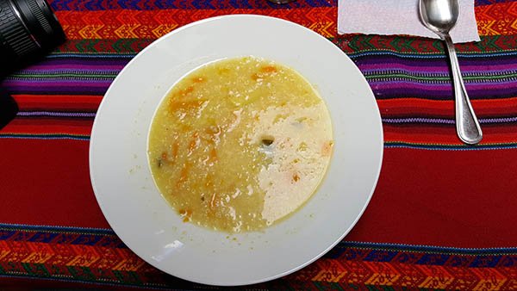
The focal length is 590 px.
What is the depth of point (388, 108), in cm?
57.7
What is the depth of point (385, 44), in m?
0.608
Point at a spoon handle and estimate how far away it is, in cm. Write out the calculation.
Pixel: (463, 102)
Endpoints: (446, 34), (472, 144)
Apparent size = sqrt((472 - 446)**2 + (144 - 34)**2) = 113 px
True size ~ 10.8 cm
Distance = focal length * true size / apparent size = 590 * 10.8 / 113 = 56.4 cm
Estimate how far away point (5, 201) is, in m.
0.567
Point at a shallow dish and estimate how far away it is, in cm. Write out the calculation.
Pixel: (219, 247)
Endpoints: (95, 188), (379, 118)
Apparent size = sqrt((379 - 95)**2 + (188 - 118)**2) = 292 px
True size ~ 25.9 cm
Distance = focal length * true size / apparent size = 590 * 25.9 / 292 = 52.3 cm
